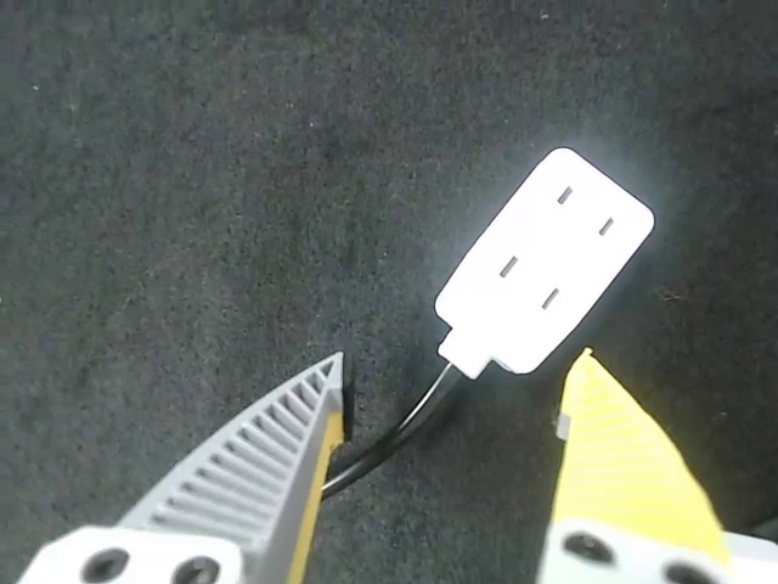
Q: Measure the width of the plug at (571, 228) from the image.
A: 3.0 centimetres.
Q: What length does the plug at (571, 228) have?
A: 5.6 centimetres.
